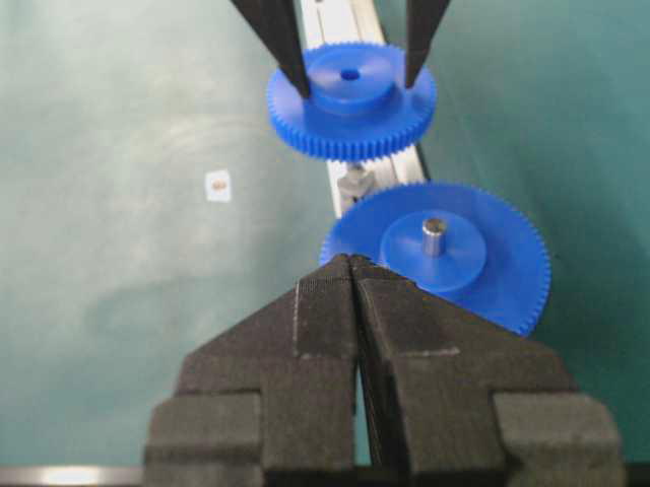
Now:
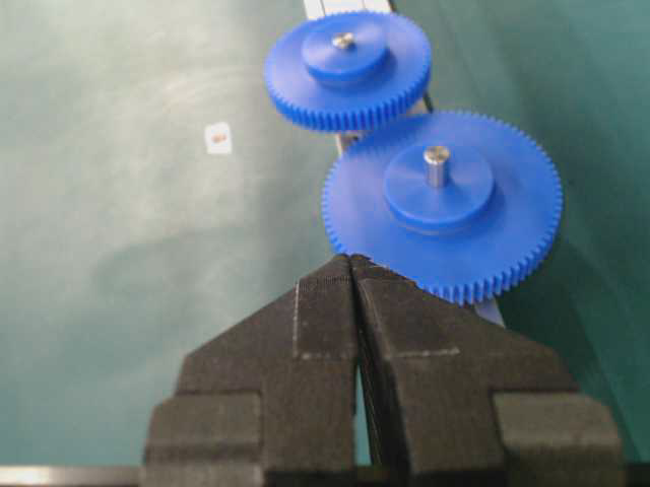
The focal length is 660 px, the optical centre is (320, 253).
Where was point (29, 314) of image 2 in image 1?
[18, 349]
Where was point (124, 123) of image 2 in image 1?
[126, 163]
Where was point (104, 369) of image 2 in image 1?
[90, 412]
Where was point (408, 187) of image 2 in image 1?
[405, 254]
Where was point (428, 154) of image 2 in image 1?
[426, 225]
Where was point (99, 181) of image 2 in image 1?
[97, 219]
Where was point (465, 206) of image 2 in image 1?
[458, 278]
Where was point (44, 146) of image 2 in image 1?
[44, 180]
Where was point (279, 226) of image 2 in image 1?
[274, 279]
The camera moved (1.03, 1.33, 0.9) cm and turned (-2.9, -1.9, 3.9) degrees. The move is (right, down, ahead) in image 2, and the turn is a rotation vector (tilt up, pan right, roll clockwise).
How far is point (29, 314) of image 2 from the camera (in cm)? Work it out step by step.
Same point in image 1: (18, 349)
Lens distortion: small
Corrected for the turn = (18, 349) rotated by (2.9, 1.9, -3.9) degrees = (52, 333)
Disparity in x = 52 - 29 = 23 px
Pixels from centre = 52 - 320 = -268 px
Depth = (focal length × move right - pixels from centre × move ahead) / disparity = (660 × 1.03 - (-268) × 0.9) / 23 = (679.8 - (-241.2)) / 23 = 921 / 23 = 40.0 cm
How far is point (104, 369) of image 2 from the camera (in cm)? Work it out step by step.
Same point in image 1: (90, 412)
Lens distortion: small
Corrected for the turn = (90, 412) rotated by (2.9, 1.9, -3.9) degrees = (127, 390)
Disparity in x = 127 - 104 = 23 px
Pixels from centre = 127 - 320 = -193 px
Depth = (focal length × move right - pixels from centre × move ahead) / disparity = (660 × 1.03 - (-193) × 0.9) / 23 = (679.8 - (-173.7)) / 23 = 853.5 / 23 = 37.1 cm
